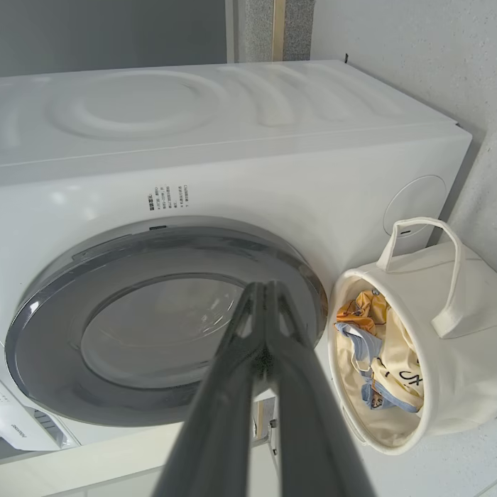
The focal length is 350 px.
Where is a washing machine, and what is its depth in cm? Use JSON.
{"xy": [58, 211], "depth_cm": 39.6}
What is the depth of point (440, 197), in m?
0.536
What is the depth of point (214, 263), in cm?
46.3
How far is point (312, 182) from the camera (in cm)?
45.8
